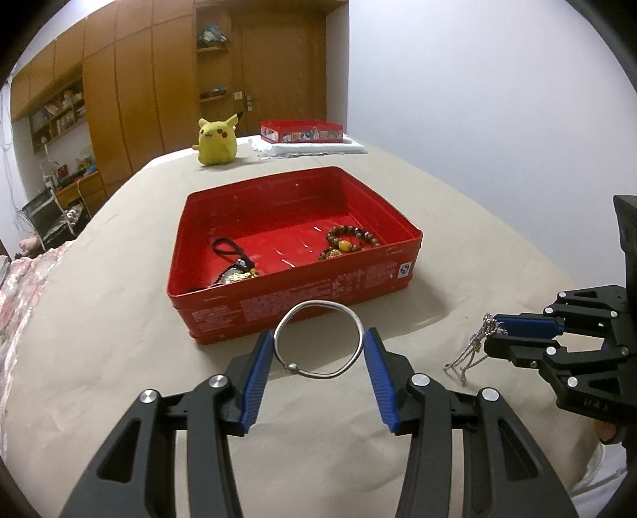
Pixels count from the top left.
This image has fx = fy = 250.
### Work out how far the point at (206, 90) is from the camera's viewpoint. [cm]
157.2 cm

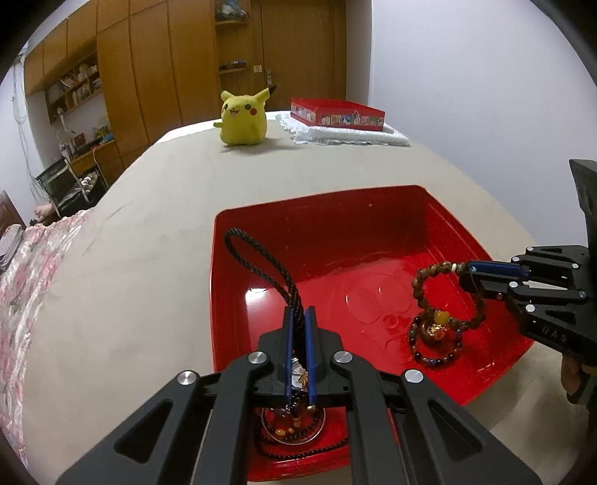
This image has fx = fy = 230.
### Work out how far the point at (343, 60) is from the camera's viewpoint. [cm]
185.1 cm

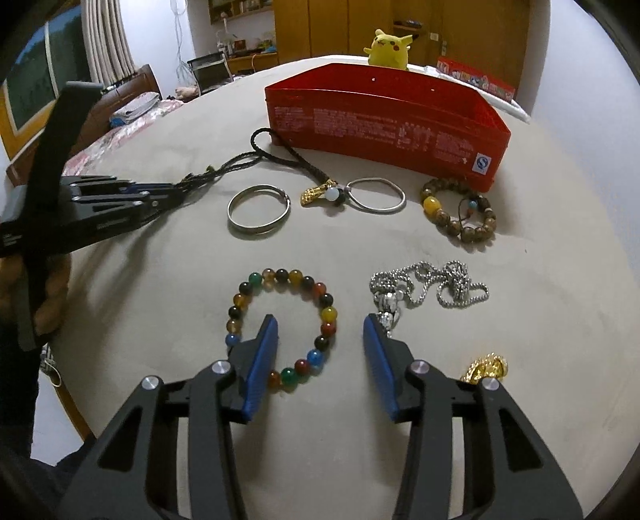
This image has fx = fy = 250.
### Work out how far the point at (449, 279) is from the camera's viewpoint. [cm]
13.7 cm

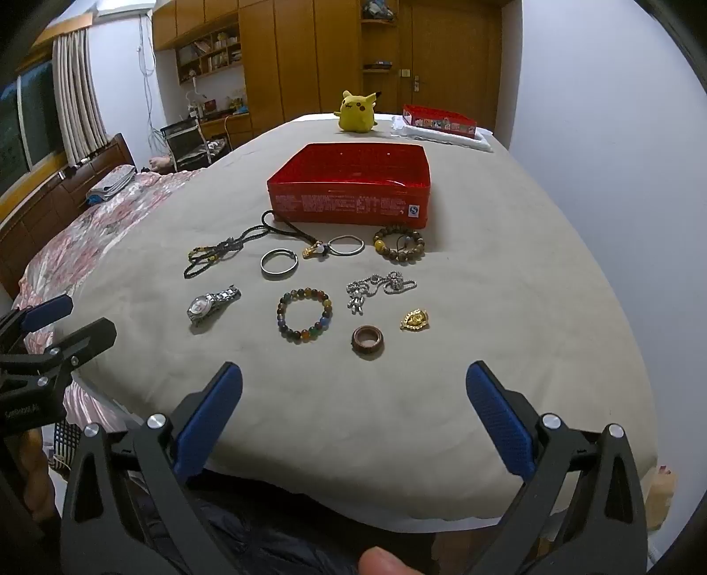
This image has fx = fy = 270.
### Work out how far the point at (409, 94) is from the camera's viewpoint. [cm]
223.1 cm

